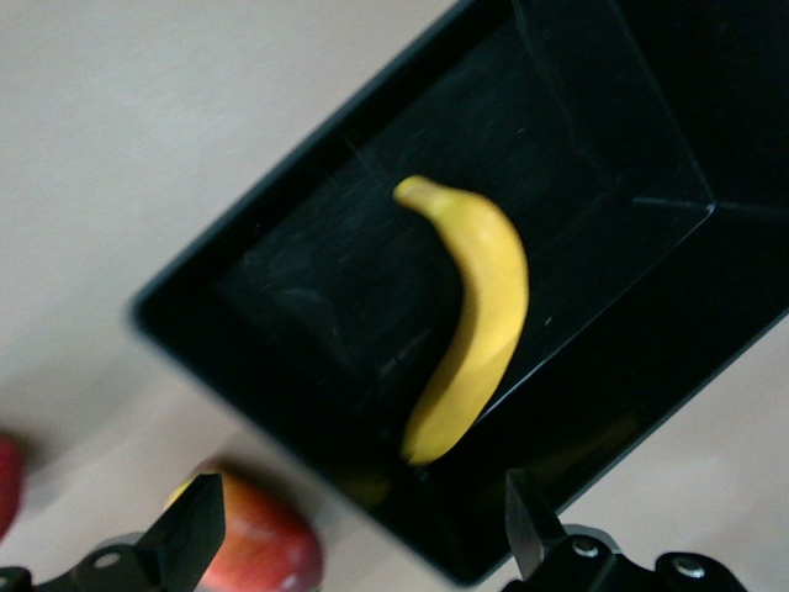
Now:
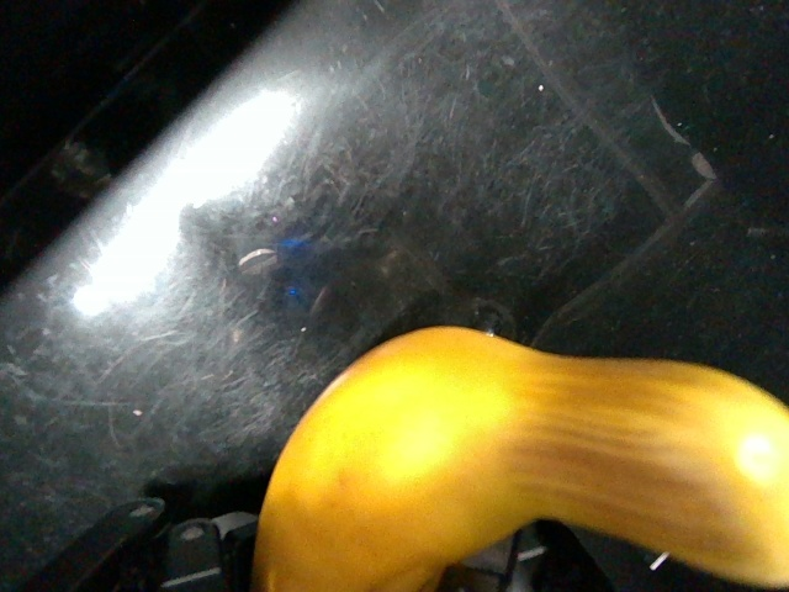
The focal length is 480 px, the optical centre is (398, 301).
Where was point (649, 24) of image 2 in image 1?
[568, 104]
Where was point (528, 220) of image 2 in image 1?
[509, 186]
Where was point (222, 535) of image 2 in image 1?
on the gripper
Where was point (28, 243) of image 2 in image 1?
[312, 183]
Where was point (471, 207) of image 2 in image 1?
[486, 180]
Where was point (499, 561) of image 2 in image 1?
on the gripper
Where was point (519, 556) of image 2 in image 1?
on the gripper
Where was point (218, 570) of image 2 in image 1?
on the gripper
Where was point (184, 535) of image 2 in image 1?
on the gripper
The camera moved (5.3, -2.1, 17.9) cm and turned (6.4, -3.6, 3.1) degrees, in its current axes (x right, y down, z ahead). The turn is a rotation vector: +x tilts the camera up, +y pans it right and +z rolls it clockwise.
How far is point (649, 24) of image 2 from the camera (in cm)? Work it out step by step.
In image 1: (568, 104)
Lens distortion: small
Without the rotation = (568, 104) rotated by (-6.4, 3.6, -3.1) degrees = (586, 151)
Shift in y = 151 − 24 = 127 px
Pixels from centre = 151 − 301 = -150 px
Depth = (focal length × move down − pixels from centre × move ahead) ÷ shift = (480 × (-2.1) − (-150) × 17.9) ÷ 127 = (-1008 − (-2685)) ÷ 127 = 1677 ÷ 127 = 13.2 cm
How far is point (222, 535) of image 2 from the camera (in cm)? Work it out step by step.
In image 1: it moves with the camera, so can't triangulate
Depth by eye ≈ 10.9 cm
